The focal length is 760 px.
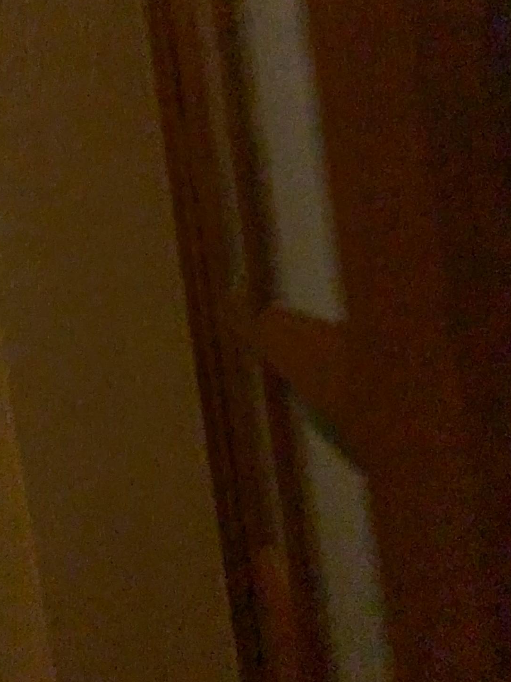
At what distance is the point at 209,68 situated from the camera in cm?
88

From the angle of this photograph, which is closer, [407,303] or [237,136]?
[407,303]

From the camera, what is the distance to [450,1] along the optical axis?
0.24 m

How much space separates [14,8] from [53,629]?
3.67ft

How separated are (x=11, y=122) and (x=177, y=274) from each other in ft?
1.31

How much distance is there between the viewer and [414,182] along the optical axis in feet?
0.77

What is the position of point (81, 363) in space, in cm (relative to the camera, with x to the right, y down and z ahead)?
(-31, 4, 137)

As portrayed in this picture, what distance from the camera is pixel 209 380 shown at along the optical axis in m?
1.17

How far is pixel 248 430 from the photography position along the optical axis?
3.68 feet

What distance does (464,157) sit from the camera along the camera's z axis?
252 millimetres

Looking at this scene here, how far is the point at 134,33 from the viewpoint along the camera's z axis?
1.28 meters

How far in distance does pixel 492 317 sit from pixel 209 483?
103 centimetres

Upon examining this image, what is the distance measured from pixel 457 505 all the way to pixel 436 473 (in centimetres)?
1

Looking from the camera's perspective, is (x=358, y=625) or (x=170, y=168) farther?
(x=170, y=168)

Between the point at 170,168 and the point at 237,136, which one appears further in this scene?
the point at 170,168

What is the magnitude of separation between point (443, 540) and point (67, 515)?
1264 millimetres

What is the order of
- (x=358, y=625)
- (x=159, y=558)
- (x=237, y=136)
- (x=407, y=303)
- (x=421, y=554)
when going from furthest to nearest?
1. (x=159, y=558)
2. (x=237, y=136)
3. (x=358, y=625)
4. (x=407, y=303)
5. (x=421, y=554)

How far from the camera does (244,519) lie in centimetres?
112

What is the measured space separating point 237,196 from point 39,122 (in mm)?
571

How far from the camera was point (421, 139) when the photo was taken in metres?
0.24

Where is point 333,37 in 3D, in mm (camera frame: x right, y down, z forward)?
(22, -84, 205)

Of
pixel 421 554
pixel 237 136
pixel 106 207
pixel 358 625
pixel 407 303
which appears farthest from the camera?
pixel 106 207

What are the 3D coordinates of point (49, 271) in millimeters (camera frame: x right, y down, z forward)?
(-368, -125, 1340)
